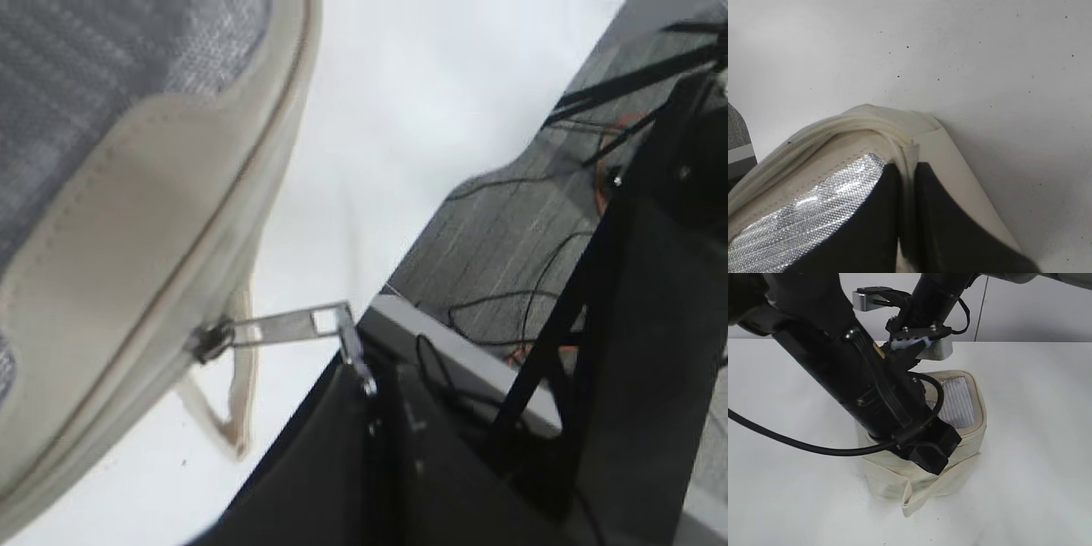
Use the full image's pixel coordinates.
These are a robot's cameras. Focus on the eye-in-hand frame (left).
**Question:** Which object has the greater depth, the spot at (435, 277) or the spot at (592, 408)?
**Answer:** the spot at (435, 277)

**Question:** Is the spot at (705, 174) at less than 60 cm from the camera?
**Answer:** yes

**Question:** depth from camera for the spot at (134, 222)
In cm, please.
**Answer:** 22.5 cm

